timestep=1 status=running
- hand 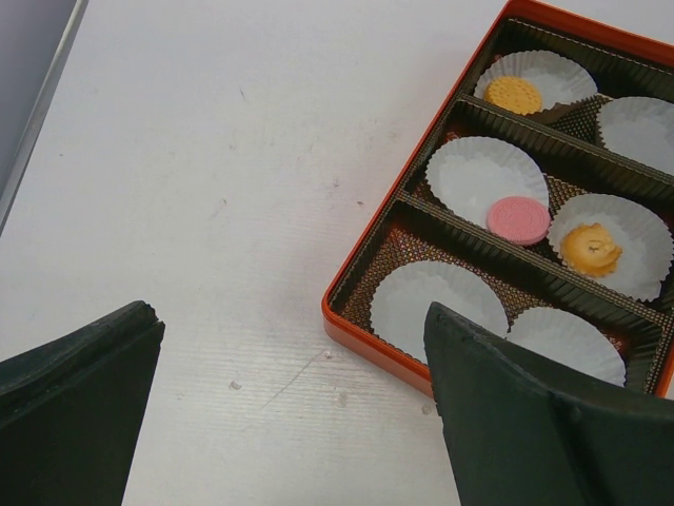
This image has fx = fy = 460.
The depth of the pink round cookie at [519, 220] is 35.6 cm.
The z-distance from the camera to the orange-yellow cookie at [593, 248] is 35.4 cm.
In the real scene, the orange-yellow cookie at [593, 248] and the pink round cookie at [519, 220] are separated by 5.7 cm, point to point.
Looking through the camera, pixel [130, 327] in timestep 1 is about 12.1 cm away.
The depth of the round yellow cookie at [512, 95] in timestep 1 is 40.3 cm.
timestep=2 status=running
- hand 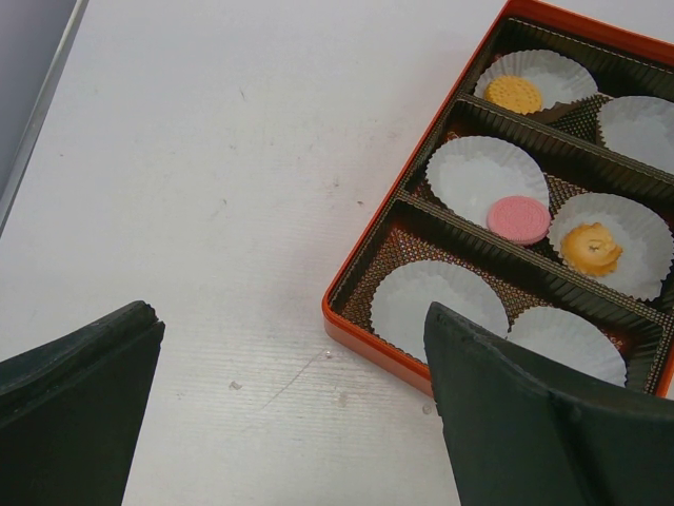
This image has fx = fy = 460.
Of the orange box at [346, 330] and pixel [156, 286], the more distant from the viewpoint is pixel [156, 286].
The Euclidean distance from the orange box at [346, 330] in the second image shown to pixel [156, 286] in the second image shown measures 16.5 cm.
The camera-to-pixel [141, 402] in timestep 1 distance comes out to 12.9 cm.
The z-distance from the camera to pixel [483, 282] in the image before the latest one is 33.7 cm.
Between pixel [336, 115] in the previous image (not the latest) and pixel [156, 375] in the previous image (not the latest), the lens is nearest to pixel [156, 375] in the previous image (not the latest).
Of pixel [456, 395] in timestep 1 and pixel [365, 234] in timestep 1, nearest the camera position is pixel [456, 395] in timestep 1.
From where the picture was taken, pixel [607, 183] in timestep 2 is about 36.1 cm away.
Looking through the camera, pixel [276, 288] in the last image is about 35.6 cm away.
